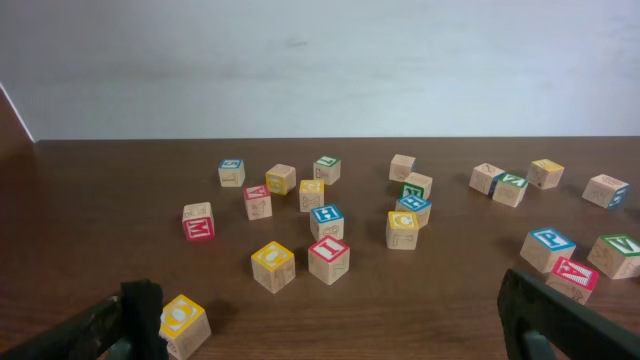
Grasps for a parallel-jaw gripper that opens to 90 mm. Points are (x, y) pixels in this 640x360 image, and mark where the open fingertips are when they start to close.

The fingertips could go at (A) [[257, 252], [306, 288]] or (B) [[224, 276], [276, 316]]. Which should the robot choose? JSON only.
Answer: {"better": "A", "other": "misses"}

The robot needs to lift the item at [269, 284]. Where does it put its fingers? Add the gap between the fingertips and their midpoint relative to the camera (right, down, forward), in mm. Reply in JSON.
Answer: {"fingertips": [[241, 298], [295, 249]], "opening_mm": 79, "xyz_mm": [-49, 91, 325]}

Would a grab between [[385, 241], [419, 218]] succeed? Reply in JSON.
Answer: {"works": false, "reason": "finger_hits_object"}

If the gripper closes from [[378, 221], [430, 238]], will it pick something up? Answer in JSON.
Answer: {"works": true}

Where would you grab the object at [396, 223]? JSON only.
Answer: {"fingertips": [[382, 219], [428, 234]]}

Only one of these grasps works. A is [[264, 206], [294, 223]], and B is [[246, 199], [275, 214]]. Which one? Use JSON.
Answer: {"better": "B", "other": "finger_hits_object"}

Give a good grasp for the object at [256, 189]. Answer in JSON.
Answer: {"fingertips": [[235, 224], [281, 196]]}

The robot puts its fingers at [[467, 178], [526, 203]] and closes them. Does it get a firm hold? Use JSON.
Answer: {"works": true}

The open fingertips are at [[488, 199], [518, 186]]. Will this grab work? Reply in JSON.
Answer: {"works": true}

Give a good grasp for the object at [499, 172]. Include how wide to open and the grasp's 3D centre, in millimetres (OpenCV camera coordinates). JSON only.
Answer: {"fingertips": [[463, 180], [530, 199]], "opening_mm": 87, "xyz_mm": [245, 12, 451]}

